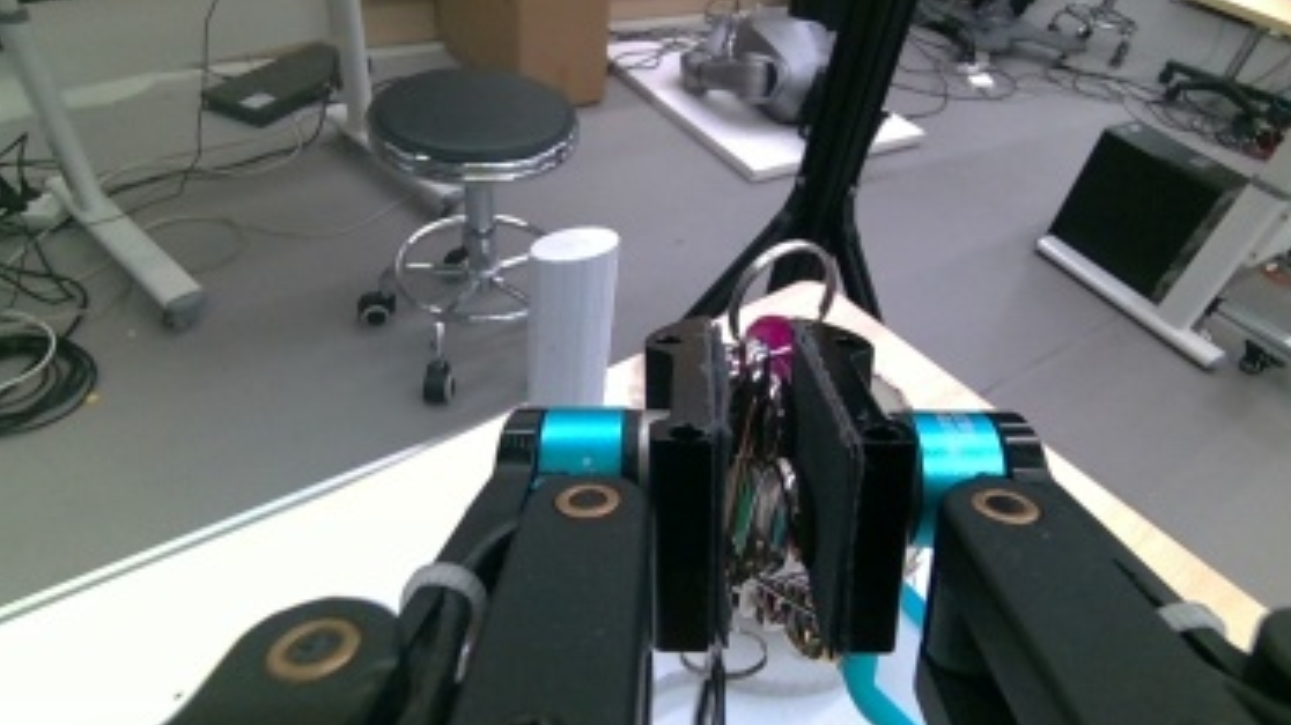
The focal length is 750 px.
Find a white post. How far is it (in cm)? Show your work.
Pixel: (570, 313)
Opposite edges: (528, 315), (612, 319)
Size in the image = sqrt((612 - 528)**2 + (319 - 315)**2) = 84 px
Actual size ~ 1.9 cm
Distance from the camera = focal length * actual size / size in the image = 750 * 1.9 / 84 = 17.0 cm
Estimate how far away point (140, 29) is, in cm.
138.1
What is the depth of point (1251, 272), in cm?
208.5
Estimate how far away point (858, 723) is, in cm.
36.0
